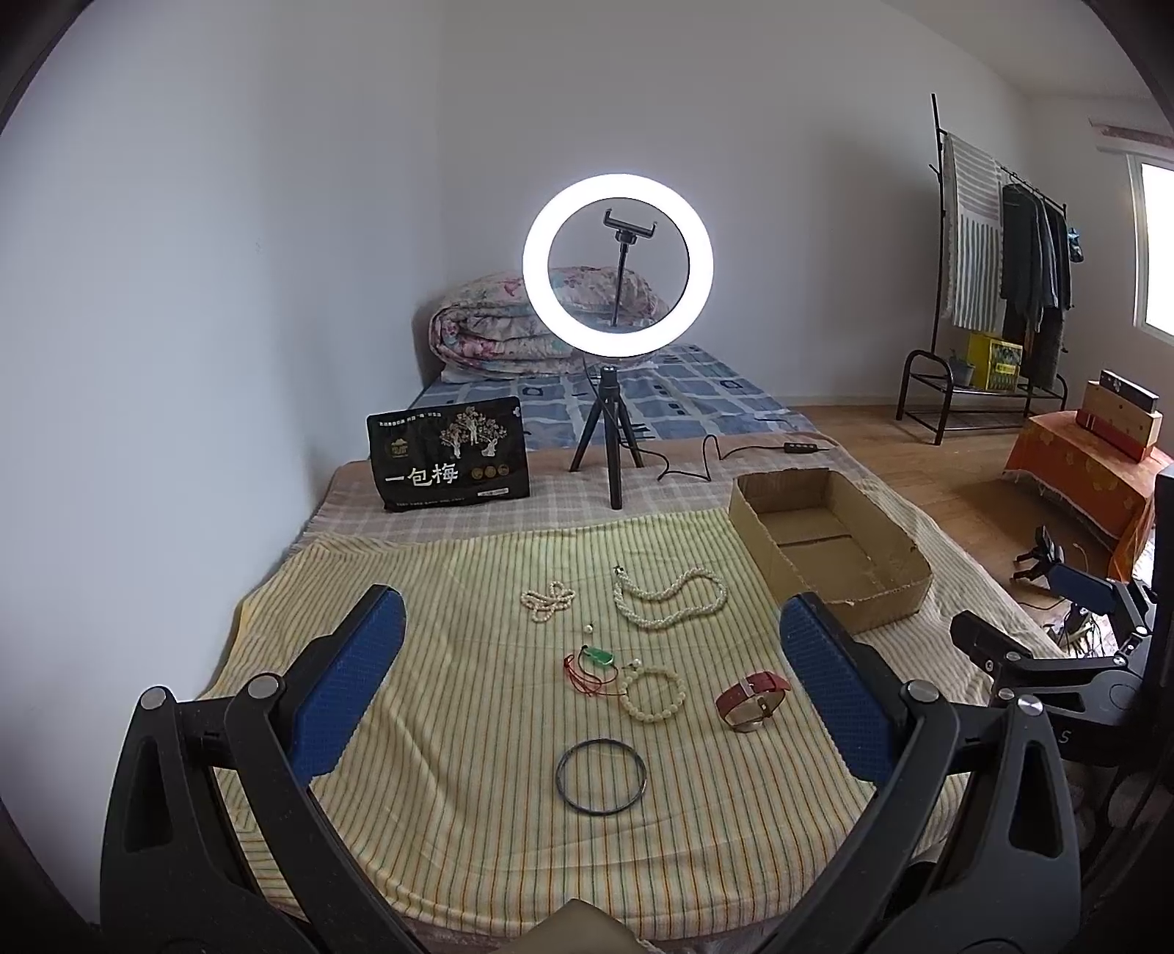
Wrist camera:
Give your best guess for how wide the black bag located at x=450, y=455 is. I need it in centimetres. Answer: roughly 14.7 centimetres
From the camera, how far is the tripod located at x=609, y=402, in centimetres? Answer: roughly 65.6 centimetres
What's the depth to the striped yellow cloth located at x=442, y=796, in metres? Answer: roughly 0.264 metres
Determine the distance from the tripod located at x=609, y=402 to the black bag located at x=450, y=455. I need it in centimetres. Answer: roughly 24.5 centimetres
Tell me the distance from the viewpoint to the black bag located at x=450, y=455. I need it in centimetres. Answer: roughly 63.9 centimetres
